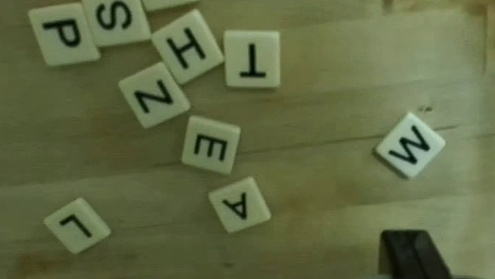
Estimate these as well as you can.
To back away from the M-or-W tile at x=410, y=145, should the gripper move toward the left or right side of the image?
Left.

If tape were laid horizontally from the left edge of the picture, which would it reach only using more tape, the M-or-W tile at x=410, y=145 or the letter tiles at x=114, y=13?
The M-or-W tile.

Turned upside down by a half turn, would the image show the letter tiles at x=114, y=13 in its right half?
Yes.

